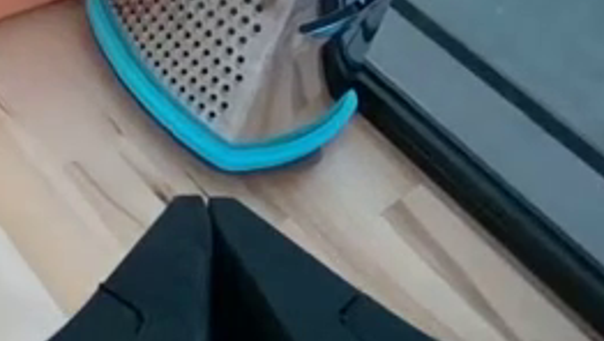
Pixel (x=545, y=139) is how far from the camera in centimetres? about 201.4cm
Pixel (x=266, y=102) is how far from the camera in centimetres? about 37.3cm
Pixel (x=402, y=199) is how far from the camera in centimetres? about 44.4cm
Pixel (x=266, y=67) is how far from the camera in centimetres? about 35.6cm
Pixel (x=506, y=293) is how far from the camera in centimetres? about 43.0cm
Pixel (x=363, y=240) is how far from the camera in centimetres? about 41.5cm
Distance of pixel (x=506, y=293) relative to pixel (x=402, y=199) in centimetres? about 7.0cm
